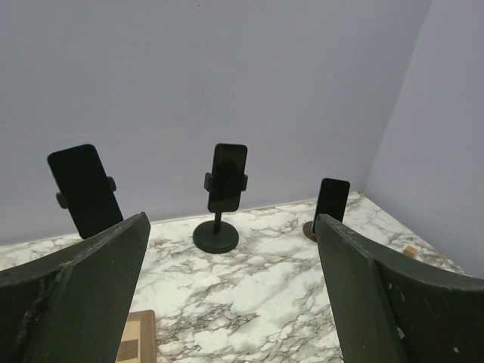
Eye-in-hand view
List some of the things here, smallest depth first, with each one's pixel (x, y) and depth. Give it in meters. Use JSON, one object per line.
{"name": "black phone stand", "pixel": [60, 199], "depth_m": 0.455}
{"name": "small wooden block", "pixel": [138, 344], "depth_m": 0.456}
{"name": "black smartphone", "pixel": [79, 173], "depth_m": 0.460}
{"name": "black smartphone", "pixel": [229, 161], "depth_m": 0.596}
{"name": "black phone stand", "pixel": [216, 236], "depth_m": 0.712}
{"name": "black smartphone", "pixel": [333, 193], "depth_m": 0.723}
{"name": "round brown stand", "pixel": [307, 227], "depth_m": 0.811}

